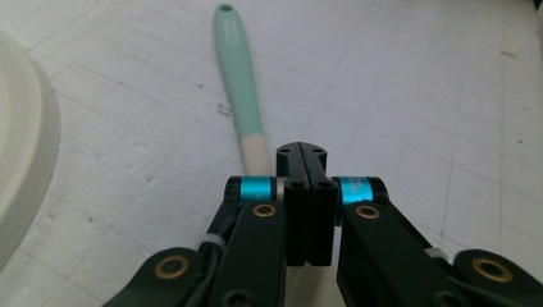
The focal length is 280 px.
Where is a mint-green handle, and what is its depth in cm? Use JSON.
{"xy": [231, 39], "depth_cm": 16.3}
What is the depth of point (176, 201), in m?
0.111
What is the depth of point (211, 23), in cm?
17.5
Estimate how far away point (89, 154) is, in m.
0.119
